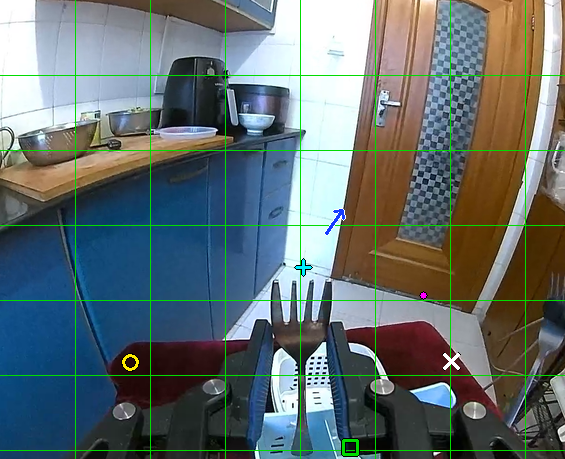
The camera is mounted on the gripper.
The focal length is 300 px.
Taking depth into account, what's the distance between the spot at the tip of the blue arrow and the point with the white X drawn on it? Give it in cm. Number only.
119.1

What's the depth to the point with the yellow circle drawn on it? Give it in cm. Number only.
40.6

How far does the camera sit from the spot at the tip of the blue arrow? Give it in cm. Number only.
159.1

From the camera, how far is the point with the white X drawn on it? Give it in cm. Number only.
44.7

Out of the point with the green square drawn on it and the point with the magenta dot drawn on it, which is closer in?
point with the green square drawn on it

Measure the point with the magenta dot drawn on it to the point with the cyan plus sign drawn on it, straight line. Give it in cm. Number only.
72.7

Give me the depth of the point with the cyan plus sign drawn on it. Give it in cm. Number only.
179.4

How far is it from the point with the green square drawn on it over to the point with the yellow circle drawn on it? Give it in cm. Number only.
45.9

